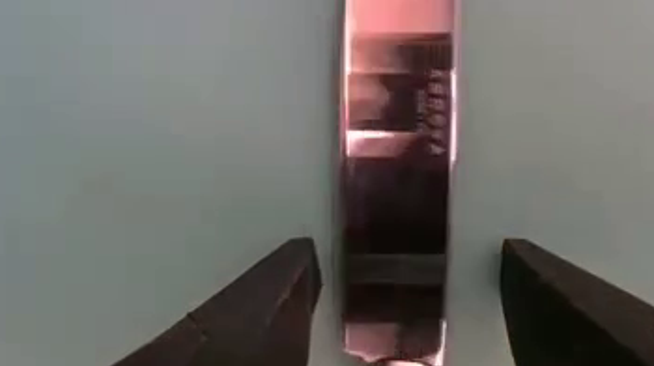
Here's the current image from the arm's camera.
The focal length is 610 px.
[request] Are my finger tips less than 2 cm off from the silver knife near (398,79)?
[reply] no
